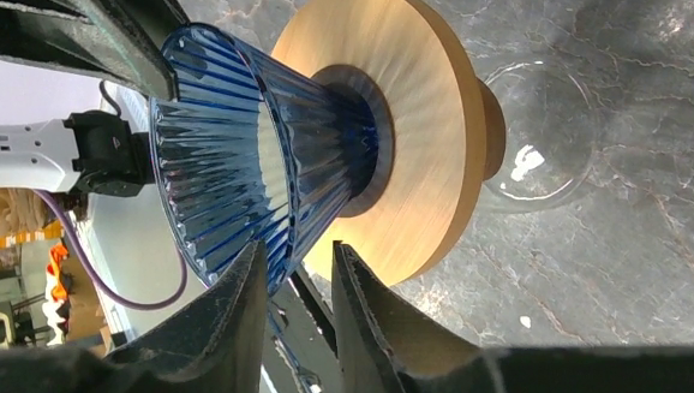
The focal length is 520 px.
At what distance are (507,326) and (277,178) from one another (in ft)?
0.633

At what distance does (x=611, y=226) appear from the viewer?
278 millimetres

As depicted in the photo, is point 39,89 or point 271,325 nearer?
point 271,325

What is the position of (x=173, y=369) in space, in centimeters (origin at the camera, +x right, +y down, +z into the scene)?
(-2.2, 2.2, 6.4)

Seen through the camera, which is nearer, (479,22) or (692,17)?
(692,17)

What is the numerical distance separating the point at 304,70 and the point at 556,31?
0.495 feet

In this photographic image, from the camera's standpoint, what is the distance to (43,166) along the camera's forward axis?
47.8cm

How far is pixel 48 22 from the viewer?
0.180m

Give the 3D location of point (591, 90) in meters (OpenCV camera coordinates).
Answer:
(0.125, -0.055, 0.277)

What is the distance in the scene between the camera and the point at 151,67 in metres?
0.173

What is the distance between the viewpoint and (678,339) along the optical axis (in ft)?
0.857

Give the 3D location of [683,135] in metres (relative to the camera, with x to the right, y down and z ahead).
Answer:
(0.154, -0.028, 0.250)

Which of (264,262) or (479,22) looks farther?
(479,22)

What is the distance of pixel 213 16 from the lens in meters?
0.556

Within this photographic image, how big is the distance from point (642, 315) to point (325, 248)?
17.1 cm

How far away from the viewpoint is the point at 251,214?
0.208 metres

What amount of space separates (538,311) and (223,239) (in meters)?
0.203

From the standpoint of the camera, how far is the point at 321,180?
0.158 metres

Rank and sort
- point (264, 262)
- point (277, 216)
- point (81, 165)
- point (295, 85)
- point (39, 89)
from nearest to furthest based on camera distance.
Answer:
1. point (264, 262)
2. point (295, 85)
3. point (277, 216)
4. point (81, 165)
5. point (39, 89)

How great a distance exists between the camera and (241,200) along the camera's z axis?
0.209 meters

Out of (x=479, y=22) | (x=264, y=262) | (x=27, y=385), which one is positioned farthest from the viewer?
(x=479, y=22)

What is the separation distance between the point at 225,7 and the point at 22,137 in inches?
9.47

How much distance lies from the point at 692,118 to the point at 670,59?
2.9 centimetres
